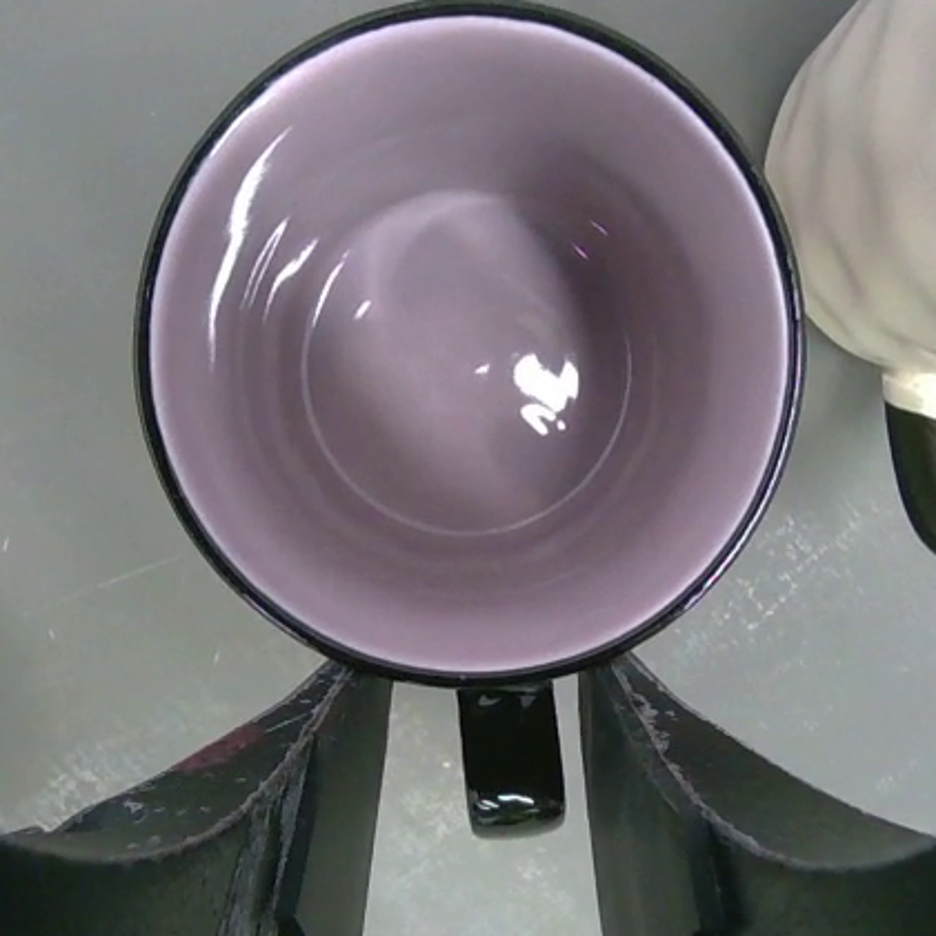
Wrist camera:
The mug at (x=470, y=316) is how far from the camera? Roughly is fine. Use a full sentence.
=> The mug at (x=470, y=316) has a depth from the camera of 147 millimetres.
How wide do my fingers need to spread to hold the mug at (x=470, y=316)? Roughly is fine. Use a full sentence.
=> The mug at (x=470, y=316) has a width of 89 millimetres.
